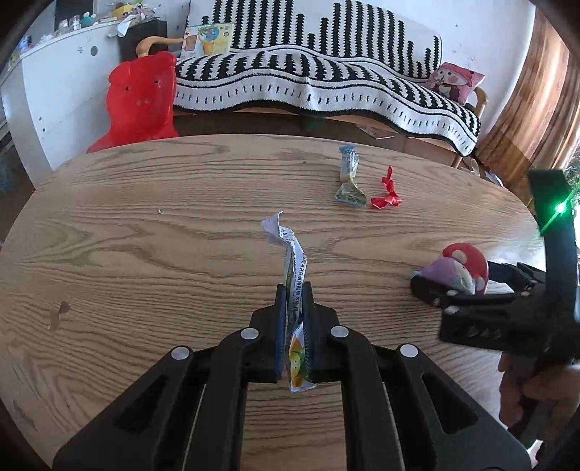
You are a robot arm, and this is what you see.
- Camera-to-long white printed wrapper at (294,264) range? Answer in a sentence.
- It's roughly 0.117 m from the lens.
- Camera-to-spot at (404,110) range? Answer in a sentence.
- It's roughly 0.706 m from the lens.
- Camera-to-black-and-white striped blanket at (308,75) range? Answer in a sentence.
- It's roughly 0.657 m from the lens.
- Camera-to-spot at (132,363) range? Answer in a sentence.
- It's roughly 0.113 m from the lens.
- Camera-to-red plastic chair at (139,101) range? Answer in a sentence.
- It's roughly 0.589 m from the lens.
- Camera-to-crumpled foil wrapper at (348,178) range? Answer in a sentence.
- It's roughly 0.234 m from the lens.
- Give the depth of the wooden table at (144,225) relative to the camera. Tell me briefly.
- Approximately 0.189 m.
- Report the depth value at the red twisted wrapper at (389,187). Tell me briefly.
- Close to 0.246 m.
